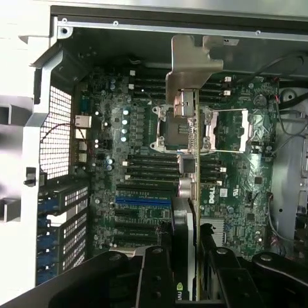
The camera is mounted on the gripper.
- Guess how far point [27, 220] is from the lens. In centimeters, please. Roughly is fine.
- Point [27, 220] sits about 26 cm away.
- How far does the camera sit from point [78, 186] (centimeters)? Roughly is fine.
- I'd estimate 36 cm.
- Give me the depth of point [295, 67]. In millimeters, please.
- Point [295, 67] sits about 327 mm away.
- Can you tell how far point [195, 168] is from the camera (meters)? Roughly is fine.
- It's about 0.15 m away.
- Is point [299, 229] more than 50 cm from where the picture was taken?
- No.
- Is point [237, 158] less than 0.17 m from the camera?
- No.
